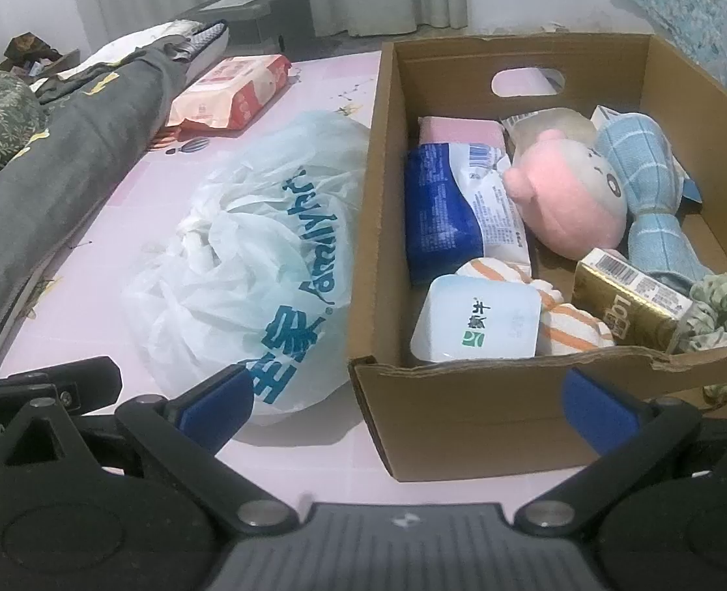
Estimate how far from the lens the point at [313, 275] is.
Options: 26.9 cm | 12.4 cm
26.9 cm
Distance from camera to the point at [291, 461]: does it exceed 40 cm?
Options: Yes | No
No
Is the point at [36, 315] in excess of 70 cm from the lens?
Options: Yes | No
No
